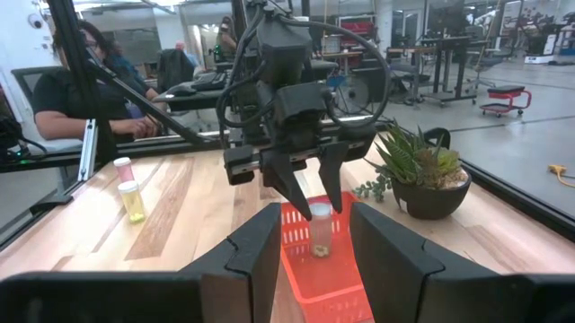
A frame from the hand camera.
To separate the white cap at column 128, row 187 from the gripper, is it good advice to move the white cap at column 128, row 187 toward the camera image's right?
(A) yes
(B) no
(B)
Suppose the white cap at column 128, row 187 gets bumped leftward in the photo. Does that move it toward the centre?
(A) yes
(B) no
(B)
